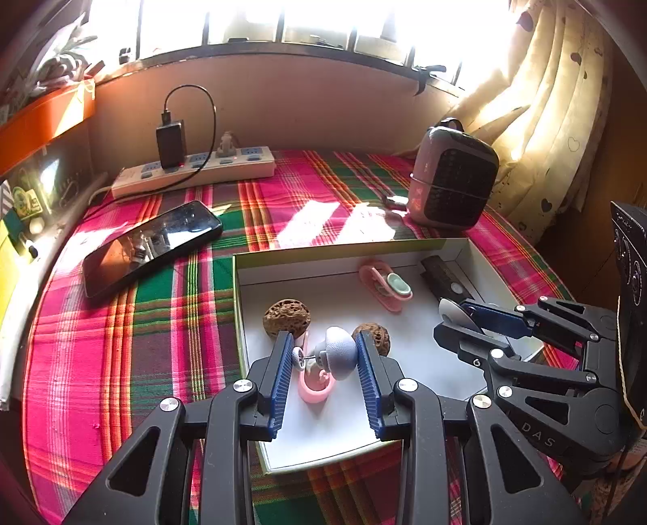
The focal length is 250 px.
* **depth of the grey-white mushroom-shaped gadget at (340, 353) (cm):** 10.3
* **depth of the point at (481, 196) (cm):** 26.4
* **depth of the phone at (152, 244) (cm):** 20.0
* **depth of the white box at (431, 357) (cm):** 17.5
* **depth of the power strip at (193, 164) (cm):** 29.9
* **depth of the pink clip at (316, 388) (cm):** 13.6
